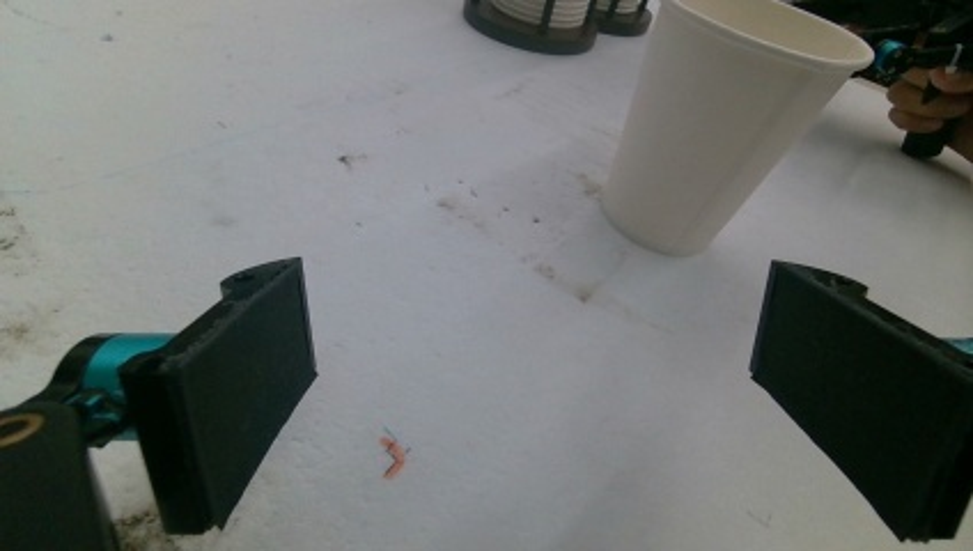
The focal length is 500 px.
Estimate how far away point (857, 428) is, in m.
0.076
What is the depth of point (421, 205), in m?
0.209
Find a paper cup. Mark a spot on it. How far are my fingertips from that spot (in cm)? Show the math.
Where the fingertips would meet: at (529, 308), depth ≈ 11.4 cm
Paper cup: at (749, 63), depth ≈ 15.5 cm
Ahead = object depth - fingertip depth = 15.5 - 11.4 = 4.1 cm
Right of the fingertips ≈ 7.3 cm
Down from the fingertips ≈ -7.4 cm
Total distance = sqrt(ahead^2 + right^2 + down^2) = sqrt(4.1^2 + 7.3^2 + (-7.4)^2) = 11.2 cm
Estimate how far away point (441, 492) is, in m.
0.127
